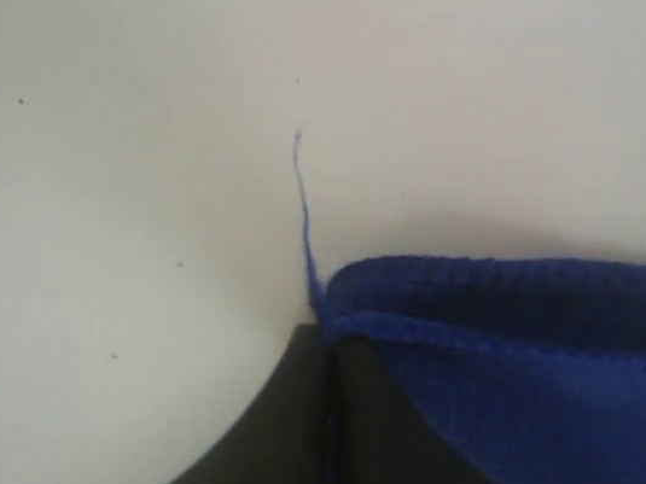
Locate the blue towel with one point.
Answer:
(548, 373)

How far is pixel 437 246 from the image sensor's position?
0.135m

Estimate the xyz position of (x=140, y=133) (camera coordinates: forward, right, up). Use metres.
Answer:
(0.136, -0.042, 0.025)

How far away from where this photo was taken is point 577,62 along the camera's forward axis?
0.411 ft

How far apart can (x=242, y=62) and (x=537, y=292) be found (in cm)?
8.3

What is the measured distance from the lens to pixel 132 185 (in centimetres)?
13.9

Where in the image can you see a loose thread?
(303,209)

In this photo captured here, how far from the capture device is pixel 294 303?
0.140 metres

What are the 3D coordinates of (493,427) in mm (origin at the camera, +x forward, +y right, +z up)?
(133, 37, -41)

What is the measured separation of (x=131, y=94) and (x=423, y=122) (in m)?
0.066

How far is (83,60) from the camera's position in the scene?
5.31 inches

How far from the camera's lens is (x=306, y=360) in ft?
0.330

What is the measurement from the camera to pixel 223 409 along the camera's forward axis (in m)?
0.146

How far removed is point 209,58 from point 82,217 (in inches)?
1.89

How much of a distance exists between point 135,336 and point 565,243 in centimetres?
10.2

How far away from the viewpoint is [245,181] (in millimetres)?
136
